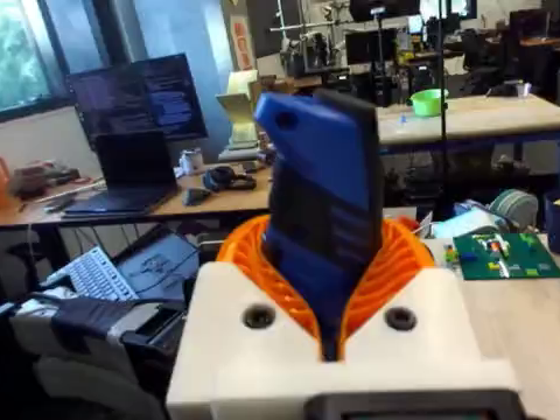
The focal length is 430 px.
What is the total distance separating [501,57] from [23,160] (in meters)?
5.16

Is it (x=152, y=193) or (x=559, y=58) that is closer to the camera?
(x=152, y=193)

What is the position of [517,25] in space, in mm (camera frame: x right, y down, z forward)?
(3007, -2351, 5124)

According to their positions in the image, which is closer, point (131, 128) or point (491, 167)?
point (131, 128)

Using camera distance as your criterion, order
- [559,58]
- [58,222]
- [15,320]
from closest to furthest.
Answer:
[15,320], [58,222], [559,58]

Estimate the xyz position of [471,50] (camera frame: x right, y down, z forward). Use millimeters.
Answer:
(2412, -2007, 5143)

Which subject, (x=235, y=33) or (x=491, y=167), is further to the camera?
(x=235, y=33)

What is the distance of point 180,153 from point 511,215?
5.382 feet

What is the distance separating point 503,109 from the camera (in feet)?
7.63

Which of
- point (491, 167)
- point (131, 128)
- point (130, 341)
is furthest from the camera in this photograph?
point (491, 167)

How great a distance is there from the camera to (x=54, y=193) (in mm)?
2097

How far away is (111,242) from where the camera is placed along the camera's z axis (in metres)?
2.65

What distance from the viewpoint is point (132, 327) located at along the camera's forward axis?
0.42 m

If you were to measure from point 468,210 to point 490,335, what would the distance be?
490mm

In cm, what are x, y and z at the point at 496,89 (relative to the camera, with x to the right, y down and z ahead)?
(143.6, -80.4, 270.5)

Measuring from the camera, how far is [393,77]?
14.021 ft

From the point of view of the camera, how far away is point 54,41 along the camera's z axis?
294.3 centimetres

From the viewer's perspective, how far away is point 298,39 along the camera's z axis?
5.09 metres

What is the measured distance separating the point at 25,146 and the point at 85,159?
1.222 ft

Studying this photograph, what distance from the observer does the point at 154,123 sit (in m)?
1.95

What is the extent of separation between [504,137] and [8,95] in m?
2.82

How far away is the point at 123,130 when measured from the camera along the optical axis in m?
2.00

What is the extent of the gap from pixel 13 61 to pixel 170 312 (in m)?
2.95
